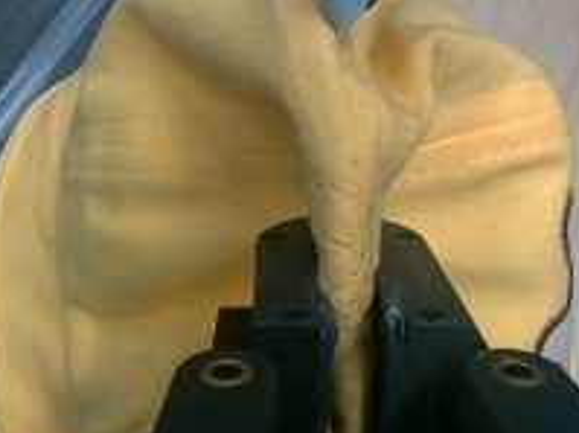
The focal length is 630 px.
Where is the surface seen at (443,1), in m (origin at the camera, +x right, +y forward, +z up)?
(0.132, 0.554, 0.183)

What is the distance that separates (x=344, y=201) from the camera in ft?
0.291

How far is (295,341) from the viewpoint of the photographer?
79 mm

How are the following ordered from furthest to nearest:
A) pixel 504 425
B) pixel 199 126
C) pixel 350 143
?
1. pixel 199 126
2. pixel 350 143
3. pixel 504 425

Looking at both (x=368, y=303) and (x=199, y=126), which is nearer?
(x=368, y=303)

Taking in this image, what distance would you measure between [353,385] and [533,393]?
2.7 centimetres

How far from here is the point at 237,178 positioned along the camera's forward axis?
148 mm

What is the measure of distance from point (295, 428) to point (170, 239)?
8.0 cm

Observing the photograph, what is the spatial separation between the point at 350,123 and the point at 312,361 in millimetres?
34

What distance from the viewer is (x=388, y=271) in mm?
93

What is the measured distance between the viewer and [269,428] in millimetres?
63

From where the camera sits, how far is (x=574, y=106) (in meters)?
0.495

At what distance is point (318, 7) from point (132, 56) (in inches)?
2.88

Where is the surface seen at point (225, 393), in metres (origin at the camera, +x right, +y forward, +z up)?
(-0.007, 0.069, -0.020)

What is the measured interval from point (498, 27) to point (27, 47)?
114.1 centimetres

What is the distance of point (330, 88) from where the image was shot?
92 millimetres

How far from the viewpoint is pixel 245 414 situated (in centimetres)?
6.5

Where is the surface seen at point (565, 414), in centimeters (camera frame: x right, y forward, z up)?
(2.9, 6.5, -2.1)

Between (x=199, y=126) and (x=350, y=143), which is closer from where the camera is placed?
(x=350, y=143)

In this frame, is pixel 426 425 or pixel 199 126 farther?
pixel 199 126

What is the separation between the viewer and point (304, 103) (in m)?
0.093

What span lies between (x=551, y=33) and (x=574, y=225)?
173mm

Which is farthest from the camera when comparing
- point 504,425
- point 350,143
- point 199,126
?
point 199,126
